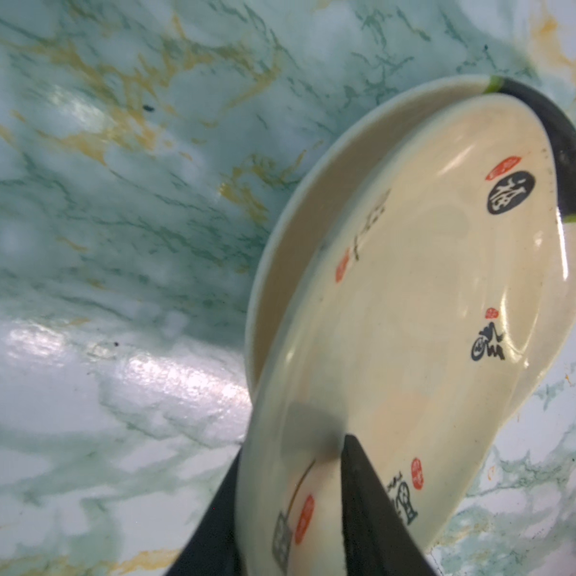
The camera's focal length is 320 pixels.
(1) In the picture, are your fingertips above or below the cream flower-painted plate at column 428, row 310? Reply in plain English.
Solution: In the picture, the fingertips are below the cream flower-painted plate at column 428, row 310.
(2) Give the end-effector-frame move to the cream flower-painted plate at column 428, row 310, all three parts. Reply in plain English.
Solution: 5.0 cm to the right, 2.1 cm up and 3.9 cm forward to reach the cream flower-painted plate at column 428, row 310.
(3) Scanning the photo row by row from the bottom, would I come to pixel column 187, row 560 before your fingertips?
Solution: Yes.
